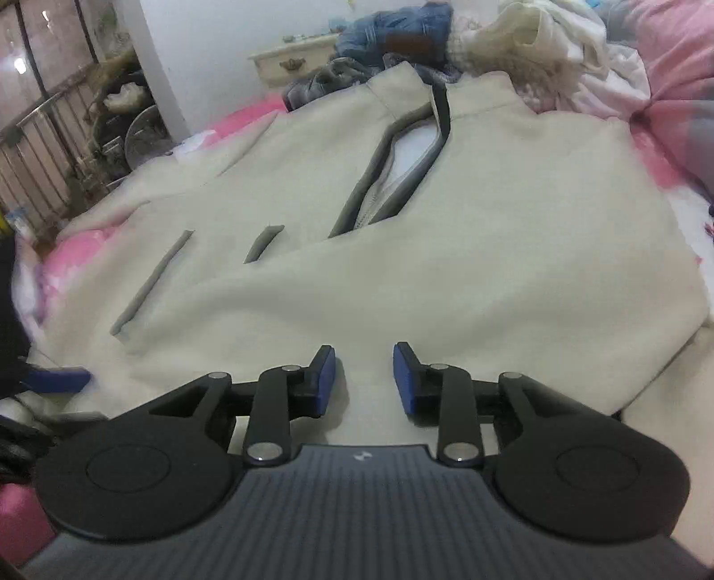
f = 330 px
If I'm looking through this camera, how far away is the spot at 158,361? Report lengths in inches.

6.1 in.

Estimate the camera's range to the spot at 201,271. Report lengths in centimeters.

21.9 cm.

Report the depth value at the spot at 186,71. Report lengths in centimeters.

110.8 cm.

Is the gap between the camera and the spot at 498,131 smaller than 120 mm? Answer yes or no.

No.

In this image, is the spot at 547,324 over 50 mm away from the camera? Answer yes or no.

Yes.

